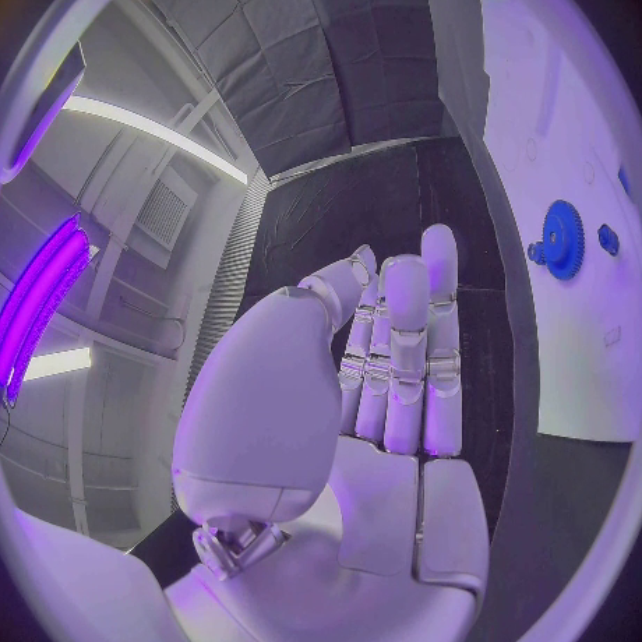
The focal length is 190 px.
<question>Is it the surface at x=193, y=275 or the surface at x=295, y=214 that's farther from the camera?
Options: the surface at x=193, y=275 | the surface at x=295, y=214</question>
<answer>the surface at x=193, y=275</answer>
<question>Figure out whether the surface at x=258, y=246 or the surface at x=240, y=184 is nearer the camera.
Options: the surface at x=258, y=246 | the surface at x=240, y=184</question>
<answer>the surface at x=258, y=246</answer>
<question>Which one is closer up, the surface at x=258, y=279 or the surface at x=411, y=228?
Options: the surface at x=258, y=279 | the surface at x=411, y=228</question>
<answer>the surface at x=411, y=228</answer>
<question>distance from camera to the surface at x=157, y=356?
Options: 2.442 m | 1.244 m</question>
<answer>1.244 m</answer>
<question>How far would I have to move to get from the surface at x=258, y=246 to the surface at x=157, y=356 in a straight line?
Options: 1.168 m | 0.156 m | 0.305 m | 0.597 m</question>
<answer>1.168 m</answer>
